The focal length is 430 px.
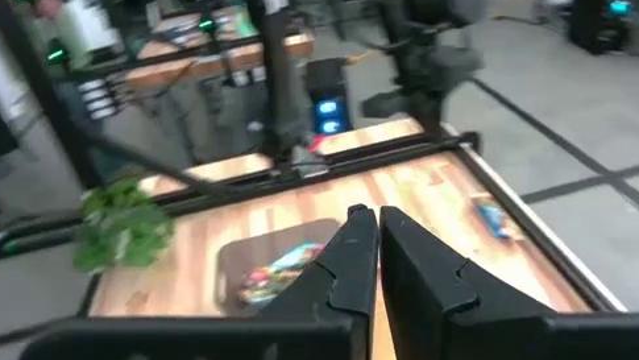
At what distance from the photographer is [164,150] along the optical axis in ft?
6.777

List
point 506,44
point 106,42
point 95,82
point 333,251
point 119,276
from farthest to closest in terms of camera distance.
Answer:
1. point 506,44
2. point 106,42
3. point 95,82
4. point 119,276
5. point 333,251

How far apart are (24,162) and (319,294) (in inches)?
148.25

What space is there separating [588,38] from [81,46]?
3.453m

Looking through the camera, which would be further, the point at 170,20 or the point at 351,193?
the point at 170,20

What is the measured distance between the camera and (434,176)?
0.873m

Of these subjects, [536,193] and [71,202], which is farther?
[71,202]

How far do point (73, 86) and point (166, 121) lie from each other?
38.6 centimetres

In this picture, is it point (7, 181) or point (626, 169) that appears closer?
point (626, 169)

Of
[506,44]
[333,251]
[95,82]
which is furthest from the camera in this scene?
[506,44]

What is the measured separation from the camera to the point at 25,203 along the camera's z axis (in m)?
2.700

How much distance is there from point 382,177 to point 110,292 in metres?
0.546

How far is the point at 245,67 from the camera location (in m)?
1.754

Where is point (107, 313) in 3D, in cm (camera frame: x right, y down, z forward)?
(-34.2, 21.4, 72.4)

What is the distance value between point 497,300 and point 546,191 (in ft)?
7.290

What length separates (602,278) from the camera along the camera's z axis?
61.59 inches

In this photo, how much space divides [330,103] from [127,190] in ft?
5.204

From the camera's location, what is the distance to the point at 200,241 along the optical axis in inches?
32.66

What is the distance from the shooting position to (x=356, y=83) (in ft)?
11.237

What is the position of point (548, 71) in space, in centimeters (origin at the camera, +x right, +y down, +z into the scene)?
(171.8, -80.7, 305.8)

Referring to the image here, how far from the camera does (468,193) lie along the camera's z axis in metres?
0.808

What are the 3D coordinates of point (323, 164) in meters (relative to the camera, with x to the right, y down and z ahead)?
(0.011, -0.035, 0.929)

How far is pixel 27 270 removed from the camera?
2227 millimetres
